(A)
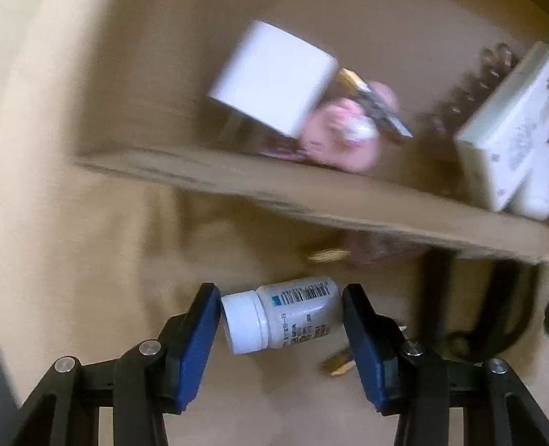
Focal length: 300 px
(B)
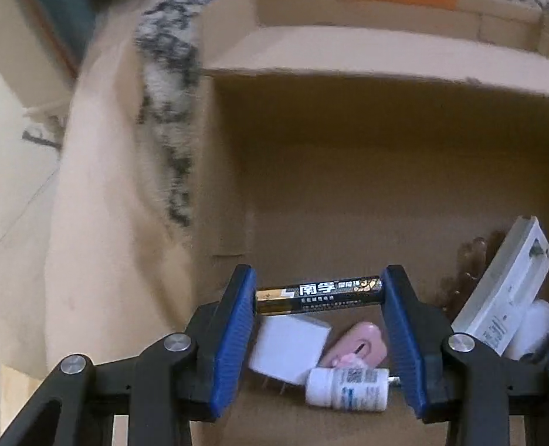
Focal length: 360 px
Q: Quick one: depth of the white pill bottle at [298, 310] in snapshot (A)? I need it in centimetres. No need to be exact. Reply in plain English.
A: The white pill bottle at [298, 310] in snapshot (A) sits about 10cm away.
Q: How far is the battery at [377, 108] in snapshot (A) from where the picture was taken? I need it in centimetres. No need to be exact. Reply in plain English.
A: I'd say 13cm.
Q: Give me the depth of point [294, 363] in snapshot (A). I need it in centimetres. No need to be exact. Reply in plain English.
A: That's 14cm.
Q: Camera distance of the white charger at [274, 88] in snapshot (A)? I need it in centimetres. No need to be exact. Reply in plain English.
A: It's 12cm away.
